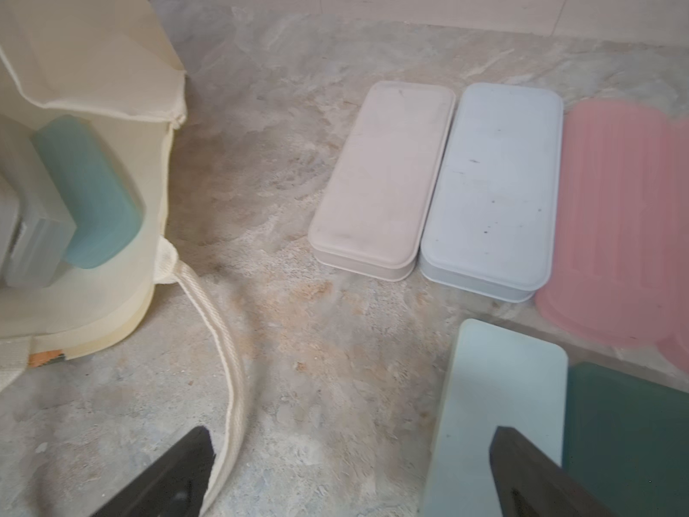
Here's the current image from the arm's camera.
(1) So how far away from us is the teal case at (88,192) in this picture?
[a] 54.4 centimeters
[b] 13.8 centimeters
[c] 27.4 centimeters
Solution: c
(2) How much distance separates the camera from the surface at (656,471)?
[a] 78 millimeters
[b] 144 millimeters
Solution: b
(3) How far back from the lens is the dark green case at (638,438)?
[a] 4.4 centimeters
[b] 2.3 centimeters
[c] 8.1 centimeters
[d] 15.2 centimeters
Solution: d
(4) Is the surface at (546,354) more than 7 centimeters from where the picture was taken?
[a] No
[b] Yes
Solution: b
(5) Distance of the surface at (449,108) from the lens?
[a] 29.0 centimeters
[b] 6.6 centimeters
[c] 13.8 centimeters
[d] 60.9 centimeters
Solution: a
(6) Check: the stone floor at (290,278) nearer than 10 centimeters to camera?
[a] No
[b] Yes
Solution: a
